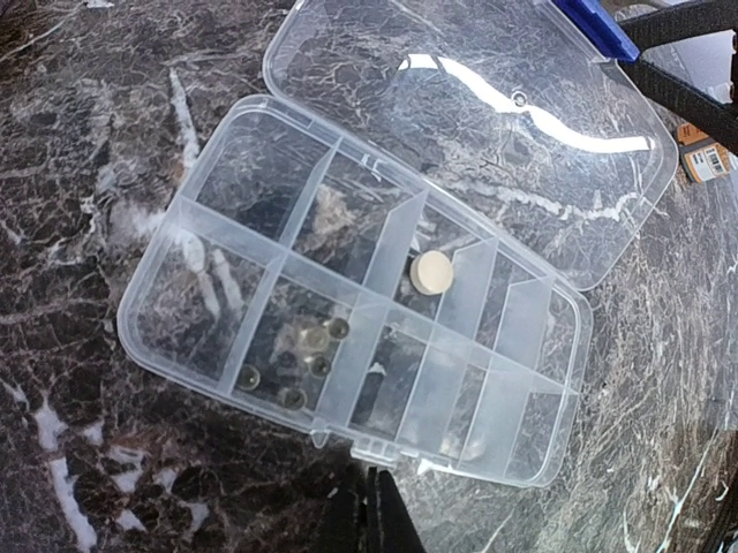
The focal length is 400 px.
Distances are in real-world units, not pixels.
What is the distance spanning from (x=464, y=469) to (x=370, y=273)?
0.066 meters

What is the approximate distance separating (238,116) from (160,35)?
0.127ft

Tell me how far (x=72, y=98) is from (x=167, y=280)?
0.192 ft

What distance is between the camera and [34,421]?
0.066 metres

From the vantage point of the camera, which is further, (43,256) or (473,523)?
(473,523)

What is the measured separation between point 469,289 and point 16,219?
4.96 inches

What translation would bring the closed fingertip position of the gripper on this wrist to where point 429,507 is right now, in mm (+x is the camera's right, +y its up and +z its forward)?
(19, -15, 11)

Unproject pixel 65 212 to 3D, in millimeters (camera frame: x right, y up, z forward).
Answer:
(-71, 16, 76)

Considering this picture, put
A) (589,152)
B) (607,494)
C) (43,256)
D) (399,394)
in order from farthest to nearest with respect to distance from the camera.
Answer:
(589,152) > (607,494) > (399,394) > (43,256)

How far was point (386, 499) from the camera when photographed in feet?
0.250

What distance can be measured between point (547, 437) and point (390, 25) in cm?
16.2

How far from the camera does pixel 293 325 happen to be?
0.315ft

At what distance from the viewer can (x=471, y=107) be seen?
0.136 metres

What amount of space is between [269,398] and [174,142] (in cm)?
6.9

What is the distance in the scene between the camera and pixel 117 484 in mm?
72

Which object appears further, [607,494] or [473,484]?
[607,494]

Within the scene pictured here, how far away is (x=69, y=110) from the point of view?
0.257 feet

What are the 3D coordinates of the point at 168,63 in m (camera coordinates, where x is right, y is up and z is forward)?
(-0.054, 0.060, 0.092)

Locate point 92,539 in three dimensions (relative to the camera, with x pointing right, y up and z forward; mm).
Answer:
(-64, -63, 66)

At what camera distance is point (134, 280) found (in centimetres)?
8.2

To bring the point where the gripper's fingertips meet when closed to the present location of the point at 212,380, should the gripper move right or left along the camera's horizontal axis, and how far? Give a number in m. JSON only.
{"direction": "left", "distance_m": 0.037}

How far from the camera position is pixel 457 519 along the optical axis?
107 millimetres

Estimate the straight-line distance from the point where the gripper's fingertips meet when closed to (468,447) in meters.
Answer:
0.036

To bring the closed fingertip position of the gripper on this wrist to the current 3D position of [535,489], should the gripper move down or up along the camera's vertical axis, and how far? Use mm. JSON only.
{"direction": "down", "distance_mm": 25}

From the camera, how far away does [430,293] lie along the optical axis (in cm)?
11.0

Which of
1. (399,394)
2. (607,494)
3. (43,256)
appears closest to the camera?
(43,256)
